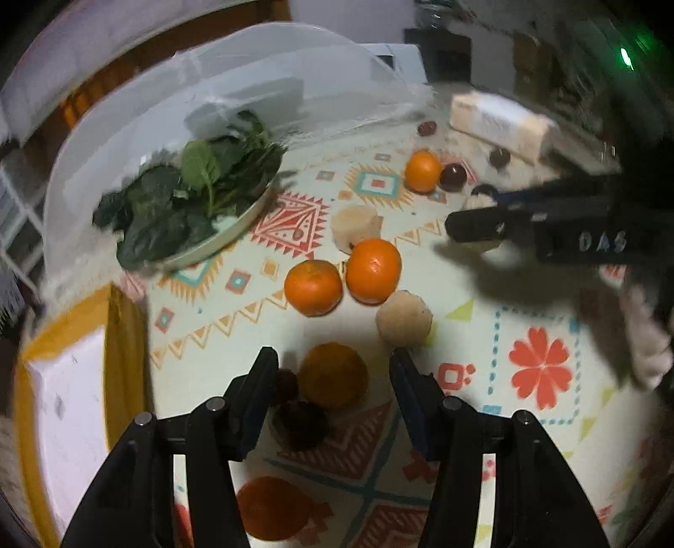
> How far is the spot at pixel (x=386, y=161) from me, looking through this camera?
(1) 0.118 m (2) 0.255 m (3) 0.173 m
(2) 0.255 m
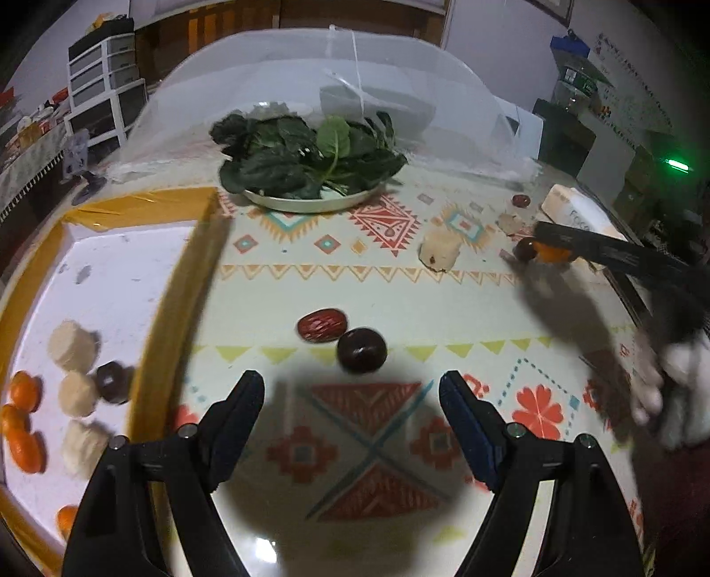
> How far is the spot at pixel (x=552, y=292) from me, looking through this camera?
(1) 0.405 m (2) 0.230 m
(2) 0.230 m
